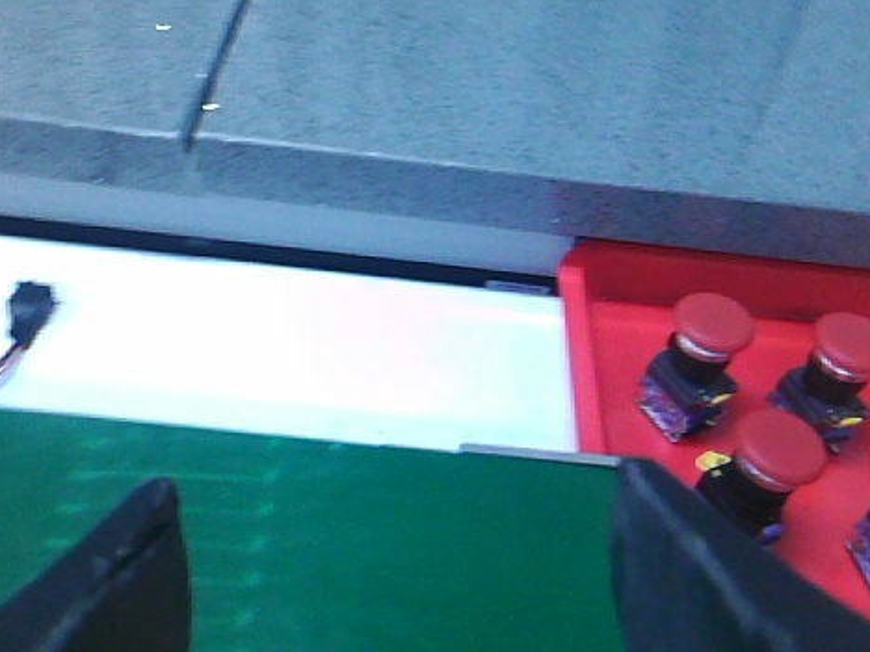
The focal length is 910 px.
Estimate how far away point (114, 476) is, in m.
0.36
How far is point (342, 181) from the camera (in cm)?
49.7
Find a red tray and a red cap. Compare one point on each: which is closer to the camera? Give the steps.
Red tray: at (619, 286), depth ≈ 53.9 cm
Red cap: at (779, 448), depth ≈ 38.6 cm
Depths: 38.6 < 53.9
Closer to the camera: red cap
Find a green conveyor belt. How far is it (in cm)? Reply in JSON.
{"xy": [404, 602], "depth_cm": 33.3}
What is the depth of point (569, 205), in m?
0.49
